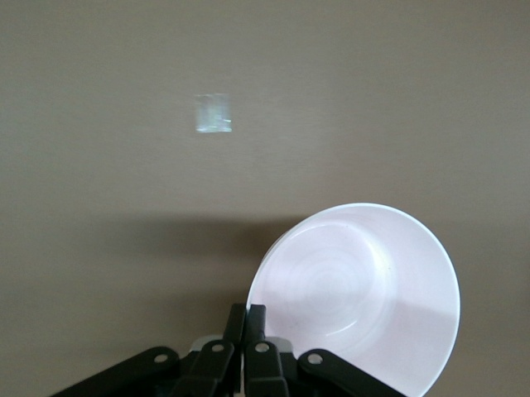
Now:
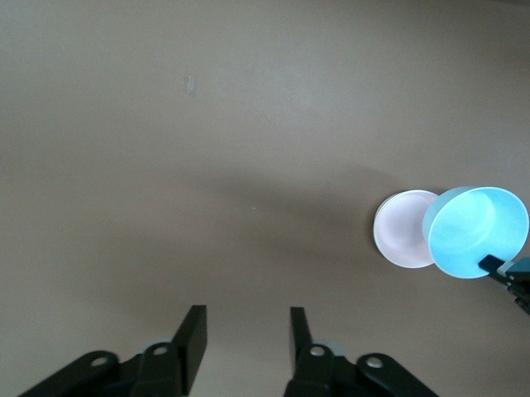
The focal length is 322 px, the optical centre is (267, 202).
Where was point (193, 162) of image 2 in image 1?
[247, 268]
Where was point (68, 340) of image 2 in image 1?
out of view
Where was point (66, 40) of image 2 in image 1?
out of view
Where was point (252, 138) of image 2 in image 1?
[355, 196]
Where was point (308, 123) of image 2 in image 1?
[449, 147]
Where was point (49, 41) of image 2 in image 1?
out of view
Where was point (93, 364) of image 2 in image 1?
on the gripper
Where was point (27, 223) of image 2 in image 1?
out of view
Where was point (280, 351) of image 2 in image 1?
out of view
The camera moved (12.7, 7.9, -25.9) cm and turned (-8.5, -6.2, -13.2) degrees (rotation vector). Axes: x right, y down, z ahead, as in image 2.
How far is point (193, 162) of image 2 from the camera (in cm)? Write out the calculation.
Match in image 1: (247, 268)
Lens distortion: small
Corrected for the turn = (247, 268) rotated by (8.5, 6.2, 13.2) degrees = (273, 217)
Shift in x = 273 - 193 = 80 px
Pixels from centre = 273 - 267 = 6 px
Depth = (focal length * move right - pixels from centre * move ahead) / shift = (322 * 12.7 - 6 * (-25.9)) / 80 = (4089.4 - (-155.4)) / 80 = 4244.8 / 80 = 53.1 cm
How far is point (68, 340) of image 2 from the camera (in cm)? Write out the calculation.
Match in image 1: out of view, so can't triangulate
Estimated depth ≈ 63.3 cm
